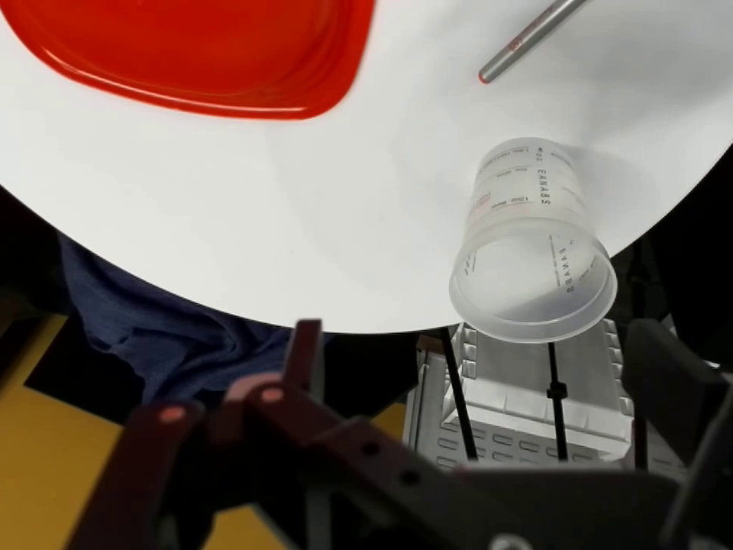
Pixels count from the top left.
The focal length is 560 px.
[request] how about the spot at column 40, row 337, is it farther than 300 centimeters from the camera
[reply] No.
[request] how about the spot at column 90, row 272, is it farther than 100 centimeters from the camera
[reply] No.
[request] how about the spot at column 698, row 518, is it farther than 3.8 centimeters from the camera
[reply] Yes.
